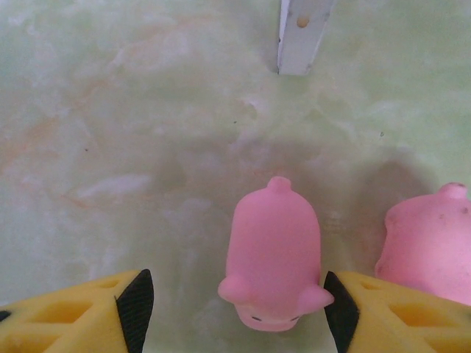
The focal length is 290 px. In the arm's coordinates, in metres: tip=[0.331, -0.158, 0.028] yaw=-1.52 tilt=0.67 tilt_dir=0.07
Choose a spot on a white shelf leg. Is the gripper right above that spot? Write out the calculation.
White shelf leg: pixel (303, 20)
Spot straight below the gripper: (238, 266)
Gap right in the picture ≈ 0.018 m
Gap up in the picture ≈ 0.071 m
Picture right, in the arm's axes = (cos(yaw), sin(yaw)) = (cos(-1.52), sin(-1.52)) = (0.051, -0.999)
Picture up, in the arm's axes = (-sin(yaw), cos(yaw)) = (0.999, 0.051)
Move = gap right · picture right + gap up · picture up = 0.018 · (0.051, -0.999) + 0.071 · (0.999, 0.051) = (0.072, -0.014) m
Goal = tip + move = (0.331, -0.158) + (0.072, -0.014) = (0.403, -0.172) m
Length of the move = √(0.072² + (-0.014)²) = 0.073 m
Lined up (within 0.02 m)? 0.073 ≥ 0.02, so no
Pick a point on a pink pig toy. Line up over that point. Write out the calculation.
Pink pig toy: pixel (270, 283)
Spot straight below the gripper: (238, 266)
Gap right in the picture ≈ 0.009 m
Gap up in the picture ≈ -0.002 m
Picture right, in the arm's axes = (cos(yaw), sin(yaw)) = (cos(-1.52), sin(-1.52)) = (0.051, -0.999)
Picture up, in the arm's axes = (-sin(yaw), cos(yaw)) = (0.999, 0.051)
Move = gap right · picture right + gap up · picture up = 0.009 · (0.051, -0.999) + (-0.002) · (0.999, 0.051) = (-0.002, -0.009) m
Goal = tip + move = (0.331, -0.158) + (-0.002, -0.009) = (0.329, -0.167) m
Length of the move = √((-0.002)² + (-0.009)²) = 0.009 m
Lined up to begin with (within 0.02 m)? 0.009 < 0.02, so yes
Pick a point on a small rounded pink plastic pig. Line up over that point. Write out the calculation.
Small rounded pink plastic pig: pixel (425, 257)
Spot straight below the gripper: (238, 266)
Gap right in the picture ≈ 0.054 m
Gap up in the picture ≈ 0.005 m
Picture right, in the arm's axes = (cos(yaw), sin(yaw)) = (cos(-1.52), sin(-1.52)) = (0.051, -0.999)
Picture up, in the arm's axes = (-sin(yaw), cos(yaw)) = (0.999, 0.051)
Move = gap right · picture right + gap up · picture up = 0.054 · (0.051, -0.999) + 0.005 · (0.999, 0.051) = (0.008, -0.054) m
Goal = tip + move = (0.331, -0.158) + (0.008, -0.054) = (0.339, -0.212) m
Length of the move = √(0.008² + (-0.054)²) = 0.055 m
Lined up to begin with (within 0.02 m)? 0.055 ≥ 0.02, so no
